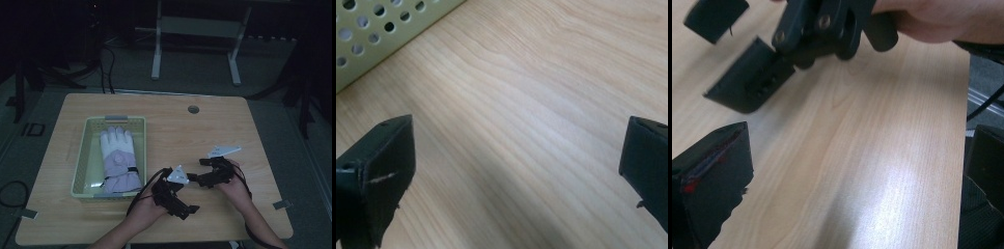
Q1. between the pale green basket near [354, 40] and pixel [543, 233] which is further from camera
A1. the pale green basket near [354, 40]

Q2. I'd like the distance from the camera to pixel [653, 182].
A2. 0.081 meters

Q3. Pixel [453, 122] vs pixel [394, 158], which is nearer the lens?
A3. pixel [394, 158]

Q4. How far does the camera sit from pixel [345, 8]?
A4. 0.173 meters

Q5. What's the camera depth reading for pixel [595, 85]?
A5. 0.171 meters

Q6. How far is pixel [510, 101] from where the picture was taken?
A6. 0.176 meters

